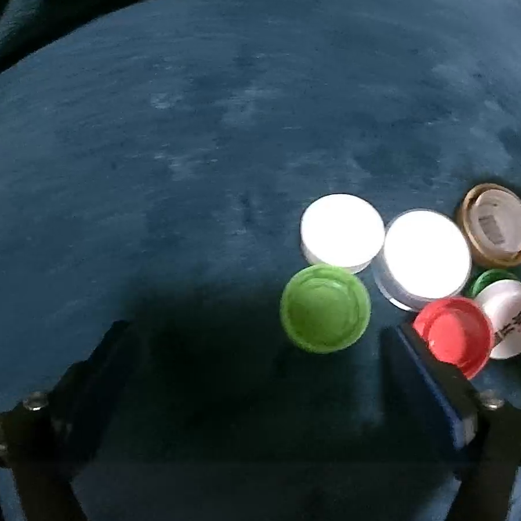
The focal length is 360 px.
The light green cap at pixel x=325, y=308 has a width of 1in.
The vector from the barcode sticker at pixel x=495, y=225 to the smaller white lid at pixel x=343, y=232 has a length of 3in.
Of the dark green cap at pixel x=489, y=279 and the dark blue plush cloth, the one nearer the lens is the dark green cap.
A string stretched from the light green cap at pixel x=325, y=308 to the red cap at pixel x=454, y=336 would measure 2in.
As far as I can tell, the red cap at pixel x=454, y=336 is 4in from the camera.
